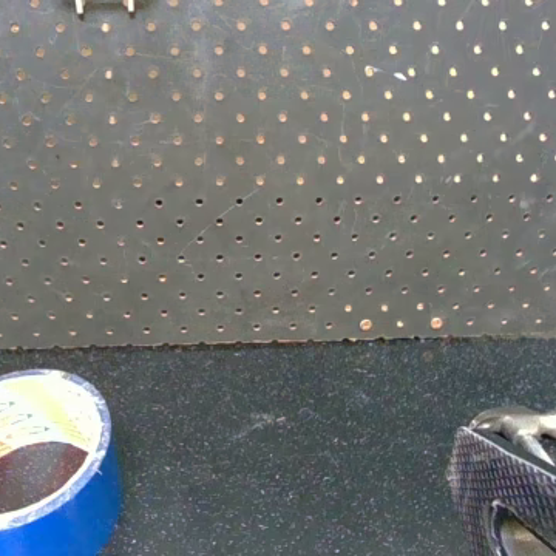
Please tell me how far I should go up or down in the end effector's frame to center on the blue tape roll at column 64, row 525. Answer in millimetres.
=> 115 millimetres down.
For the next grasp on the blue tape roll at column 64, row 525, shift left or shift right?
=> Left.
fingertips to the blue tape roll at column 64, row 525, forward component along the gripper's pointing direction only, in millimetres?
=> Approx. 62 millimetres.
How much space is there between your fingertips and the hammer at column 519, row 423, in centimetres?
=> Approx. 25.6 centimetres.
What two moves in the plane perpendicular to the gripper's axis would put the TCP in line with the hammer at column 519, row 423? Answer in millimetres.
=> 169 millimetres right, 130 millimetres down.
